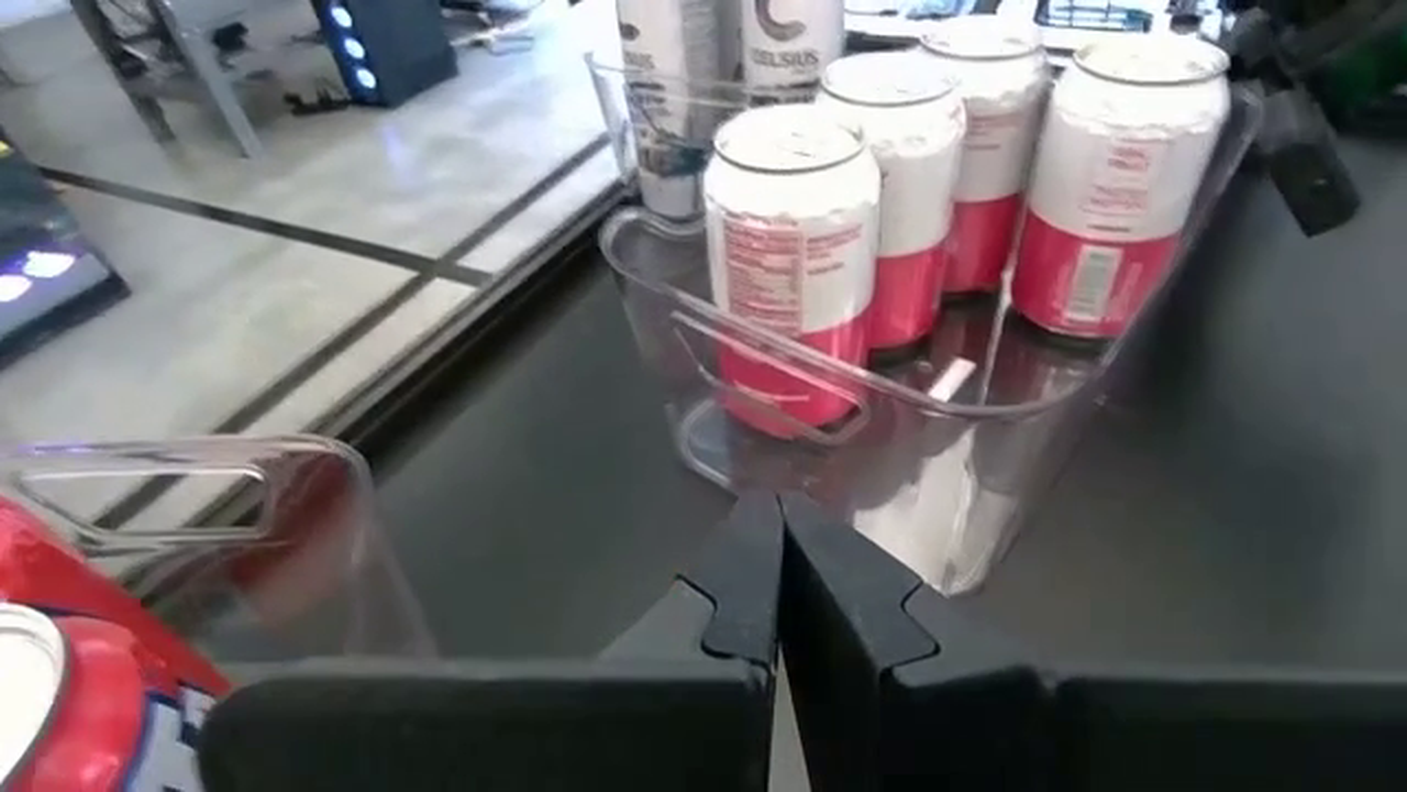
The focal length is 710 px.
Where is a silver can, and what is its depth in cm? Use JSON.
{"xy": [891, 97], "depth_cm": 27.7}
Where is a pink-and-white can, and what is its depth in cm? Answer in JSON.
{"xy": [1139, 102], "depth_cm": 27.3}
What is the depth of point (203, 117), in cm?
310.0
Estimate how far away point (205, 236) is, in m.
2.286
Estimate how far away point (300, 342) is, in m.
1.804
